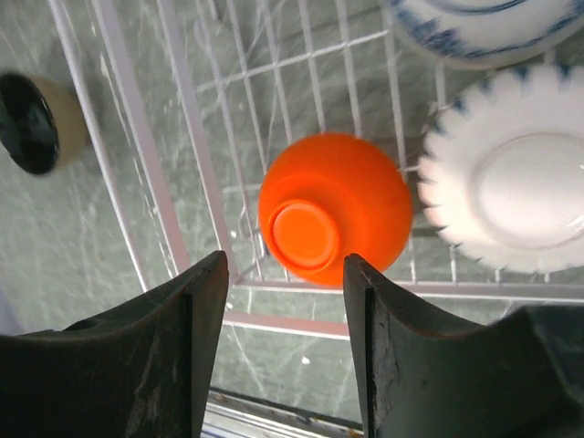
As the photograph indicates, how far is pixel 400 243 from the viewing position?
0.761ft

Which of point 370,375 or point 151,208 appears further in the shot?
point 151,208

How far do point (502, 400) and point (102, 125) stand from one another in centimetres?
46.7

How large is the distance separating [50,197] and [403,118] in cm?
50.6

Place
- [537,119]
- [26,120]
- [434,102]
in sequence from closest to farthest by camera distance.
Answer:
[537,119]
[434,102]
[26,120]

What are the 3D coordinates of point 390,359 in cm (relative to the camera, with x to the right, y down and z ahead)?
(2.1, 3.2, 8.0)

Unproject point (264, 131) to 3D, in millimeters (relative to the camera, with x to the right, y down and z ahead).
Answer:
(-31, -76, 323)

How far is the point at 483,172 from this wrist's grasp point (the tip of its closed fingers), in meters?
0.098

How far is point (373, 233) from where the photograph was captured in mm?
216

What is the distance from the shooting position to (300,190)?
21.9 centimetres

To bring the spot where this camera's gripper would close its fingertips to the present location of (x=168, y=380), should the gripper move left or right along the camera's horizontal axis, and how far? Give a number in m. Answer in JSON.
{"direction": "left", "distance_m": 0.024}

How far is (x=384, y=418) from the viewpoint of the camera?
86 millimetres

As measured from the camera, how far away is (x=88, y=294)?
1.829 ft

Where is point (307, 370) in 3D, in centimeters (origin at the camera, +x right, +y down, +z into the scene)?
(1.0, 17.2, 39.9)

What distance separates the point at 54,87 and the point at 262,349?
1.208ft

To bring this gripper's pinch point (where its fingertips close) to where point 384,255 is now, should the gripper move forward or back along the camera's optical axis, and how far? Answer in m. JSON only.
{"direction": "forward", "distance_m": 0.078}

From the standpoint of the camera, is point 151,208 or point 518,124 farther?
point 151,208

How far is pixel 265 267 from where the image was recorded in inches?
14.78

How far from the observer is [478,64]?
185 millimetres

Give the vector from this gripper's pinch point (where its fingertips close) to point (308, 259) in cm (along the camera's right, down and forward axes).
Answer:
(0.9, 1.0, 7.5)

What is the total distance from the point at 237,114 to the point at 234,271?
0.531ft

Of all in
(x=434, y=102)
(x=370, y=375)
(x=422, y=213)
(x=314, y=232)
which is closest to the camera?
(x=370, y=375)

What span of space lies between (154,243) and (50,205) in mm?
209

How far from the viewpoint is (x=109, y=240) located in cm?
48.4

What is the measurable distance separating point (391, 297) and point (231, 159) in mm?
280

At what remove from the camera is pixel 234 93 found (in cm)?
32.4

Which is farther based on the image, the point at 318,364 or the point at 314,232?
the point at 318,364
